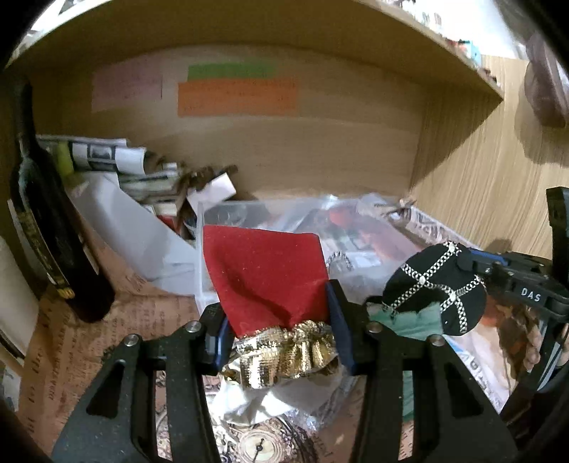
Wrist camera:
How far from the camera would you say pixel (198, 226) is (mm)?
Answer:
Its depth is about 227 mm.
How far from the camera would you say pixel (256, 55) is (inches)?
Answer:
Roughly 11 in from the viewpoint.
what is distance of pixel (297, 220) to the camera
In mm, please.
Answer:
Looks like 348 mm.
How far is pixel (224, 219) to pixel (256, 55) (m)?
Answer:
Best guess: 0.28 m.
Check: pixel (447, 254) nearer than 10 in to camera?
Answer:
Yes
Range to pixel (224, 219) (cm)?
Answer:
Close to 31 cm.
